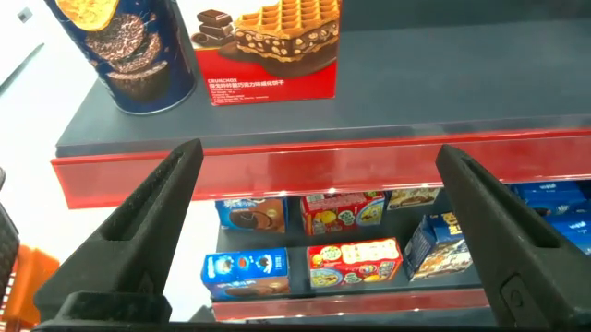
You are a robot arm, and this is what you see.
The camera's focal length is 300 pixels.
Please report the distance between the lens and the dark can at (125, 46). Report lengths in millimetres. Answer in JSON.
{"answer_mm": 184}
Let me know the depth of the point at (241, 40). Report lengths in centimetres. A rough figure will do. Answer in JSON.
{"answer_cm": 18}
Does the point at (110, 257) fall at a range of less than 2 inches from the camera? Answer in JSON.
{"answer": false}
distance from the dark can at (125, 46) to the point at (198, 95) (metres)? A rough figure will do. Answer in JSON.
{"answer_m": 0.06}
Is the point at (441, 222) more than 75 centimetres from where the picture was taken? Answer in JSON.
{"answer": false}
